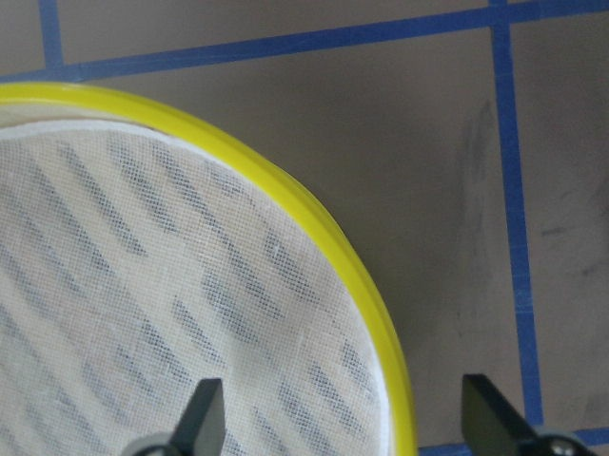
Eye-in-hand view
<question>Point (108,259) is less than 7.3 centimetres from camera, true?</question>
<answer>nope</answer>
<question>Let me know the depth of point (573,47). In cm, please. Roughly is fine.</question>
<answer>23</answer>
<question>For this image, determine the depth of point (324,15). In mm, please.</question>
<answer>234</answer>
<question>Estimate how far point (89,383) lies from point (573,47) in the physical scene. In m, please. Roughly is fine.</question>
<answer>0.28</answer>
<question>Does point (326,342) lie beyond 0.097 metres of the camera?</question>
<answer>yep</answer>
